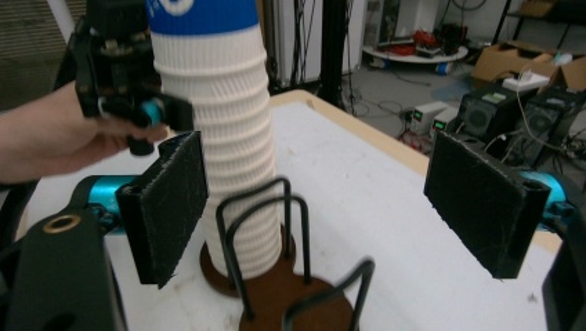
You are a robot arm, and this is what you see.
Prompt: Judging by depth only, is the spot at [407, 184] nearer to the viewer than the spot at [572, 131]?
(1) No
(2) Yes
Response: (2)

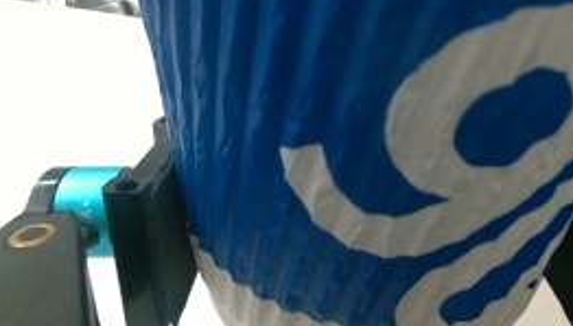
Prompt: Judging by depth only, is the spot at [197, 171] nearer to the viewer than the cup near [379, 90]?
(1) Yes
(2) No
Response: (2)

